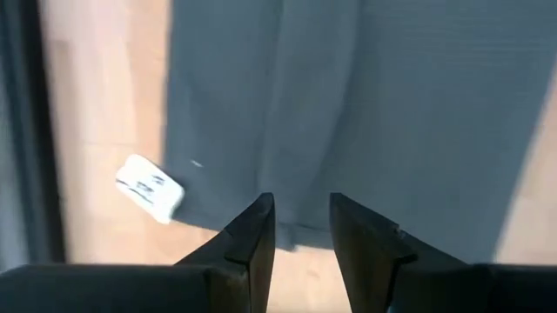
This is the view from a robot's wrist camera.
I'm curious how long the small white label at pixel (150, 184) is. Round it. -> 5 cm
